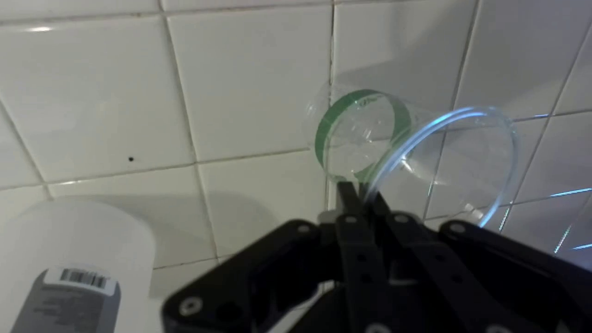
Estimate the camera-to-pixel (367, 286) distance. 8.5 cm
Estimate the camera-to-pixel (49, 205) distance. 26.0 cm
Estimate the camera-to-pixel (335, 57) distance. 25.0 cm
